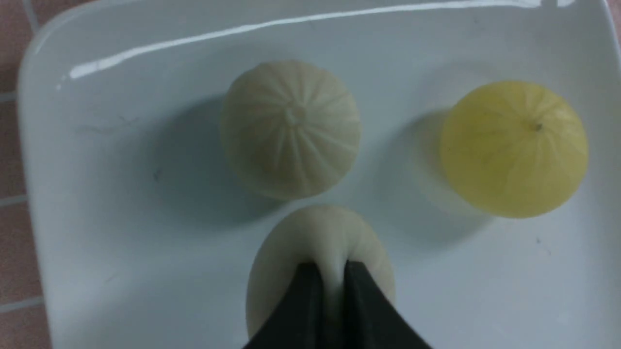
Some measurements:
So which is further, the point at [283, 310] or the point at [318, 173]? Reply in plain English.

The point at [318, 173] is farther.

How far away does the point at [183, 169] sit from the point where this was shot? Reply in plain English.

The camera is 17.5 cm from the point at [183, 169].

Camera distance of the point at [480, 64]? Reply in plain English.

It's roughly 20.0 cm from the lens.

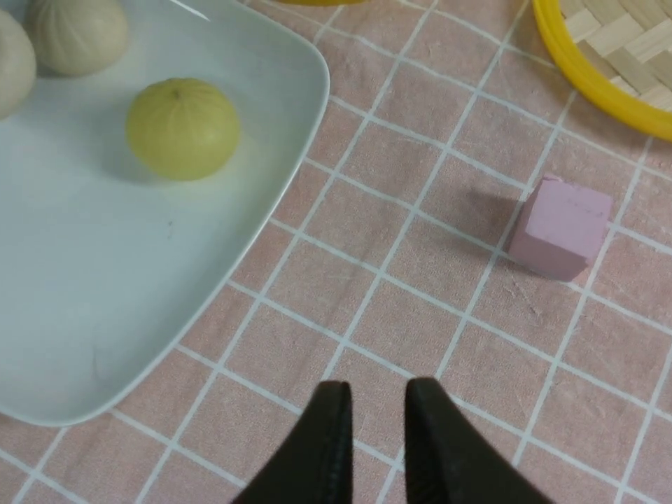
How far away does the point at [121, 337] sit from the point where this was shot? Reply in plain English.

The camera is 31.0 cm from the point at [121, 337].

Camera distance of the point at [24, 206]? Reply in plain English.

It's roughly 33.8 cm from the lens.

